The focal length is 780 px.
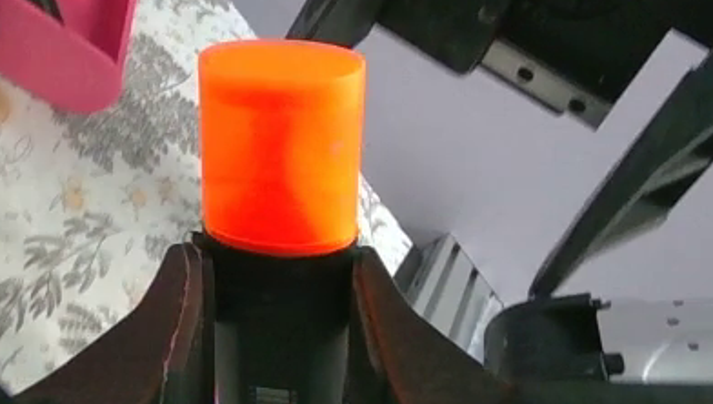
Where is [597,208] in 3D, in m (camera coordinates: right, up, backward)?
(0.061, -0.001, -0.206)

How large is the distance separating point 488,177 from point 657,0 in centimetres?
52.6

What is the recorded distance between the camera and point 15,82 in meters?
0.405

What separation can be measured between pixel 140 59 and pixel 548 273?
0.387m

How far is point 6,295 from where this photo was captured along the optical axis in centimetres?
33.5

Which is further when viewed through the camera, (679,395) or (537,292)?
(537,292)

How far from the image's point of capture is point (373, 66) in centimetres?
74.1

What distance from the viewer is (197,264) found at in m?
0.128

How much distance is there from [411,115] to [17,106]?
0.420 metres

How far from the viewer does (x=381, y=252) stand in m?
0.650

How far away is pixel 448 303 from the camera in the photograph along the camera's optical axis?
69.6cm

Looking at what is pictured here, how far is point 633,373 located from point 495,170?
0.368 metres

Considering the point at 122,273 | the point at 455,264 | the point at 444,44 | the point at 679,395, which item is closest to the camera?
the point at 679,395

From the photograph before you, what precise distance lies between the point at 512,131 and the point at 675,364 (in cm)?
36.4

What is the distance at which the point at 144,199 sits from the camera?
0.445 meters

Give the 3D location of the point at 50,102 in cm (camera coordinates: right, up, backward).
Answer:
(-17.2, 5.5, -42.2)

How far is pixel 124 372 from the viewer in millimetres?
84

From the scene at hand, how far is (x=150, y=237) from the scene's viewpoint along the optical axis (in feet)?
1.415

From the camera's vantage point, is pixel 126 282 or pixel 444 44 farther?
pixel 126 282

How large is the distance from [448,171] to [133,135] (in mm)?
369

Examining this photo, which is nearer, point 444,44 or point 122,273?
point 444,44

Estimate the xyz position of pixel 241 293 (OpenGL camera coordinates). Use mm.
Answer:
(-20, -15, -131)

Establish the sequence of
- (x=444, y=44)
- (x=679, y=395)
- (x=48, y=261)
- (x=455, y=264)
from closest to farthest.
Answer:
1. (x=679, y=395)
2. (x=444, y=44)
3. (x=48, y=261)
4. (x=455, y=264)
